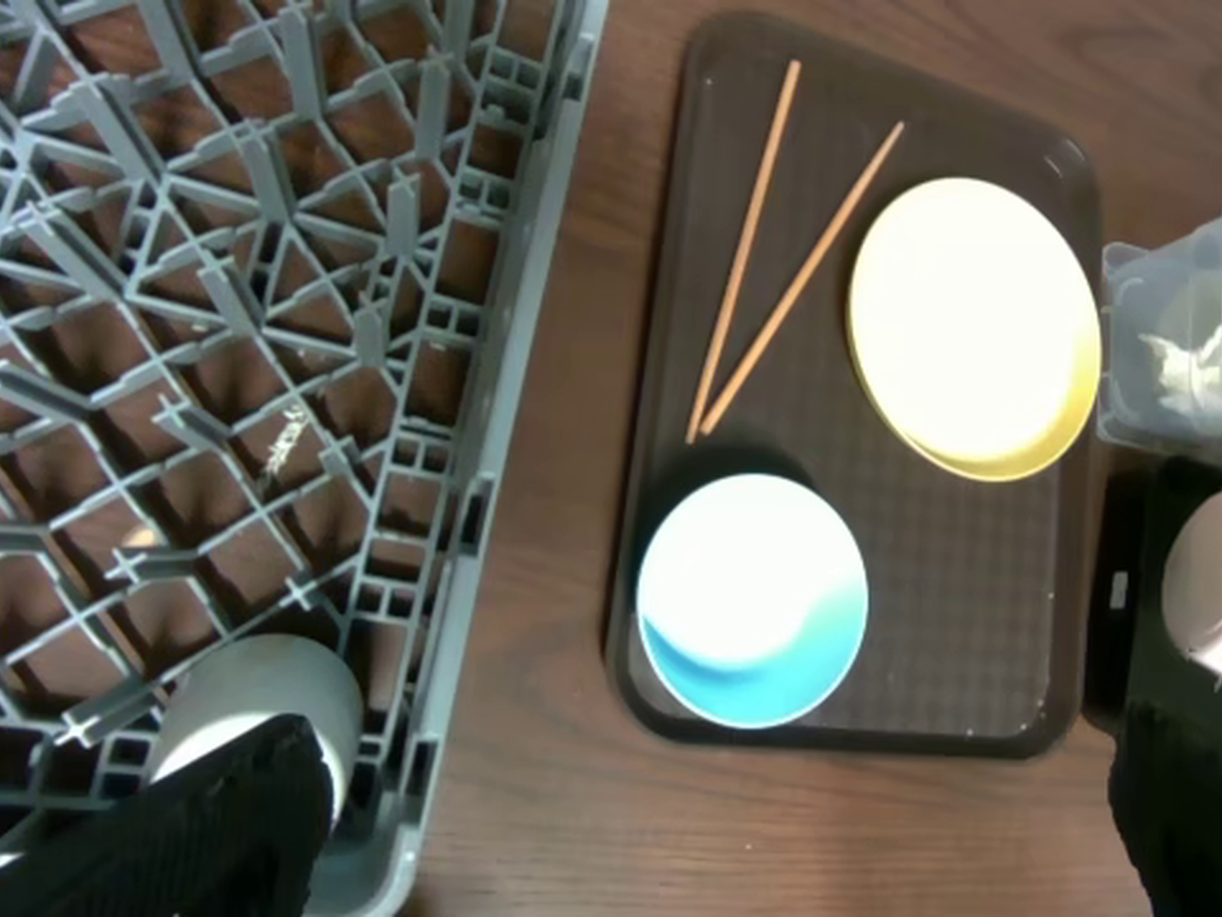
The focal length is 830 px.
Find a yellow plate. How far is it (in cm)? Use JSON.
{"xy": [973, 332], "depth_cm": 52.0}
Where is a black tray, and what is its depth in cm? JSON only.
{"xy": [963, 683], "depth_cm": 49.3}
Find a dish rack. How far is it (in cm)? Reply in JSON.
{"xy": [227, 192], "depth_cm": 36.6}
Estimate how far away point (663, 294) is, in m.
0.450
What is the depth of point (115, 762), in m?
0.334
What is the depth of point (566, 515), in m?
0.422
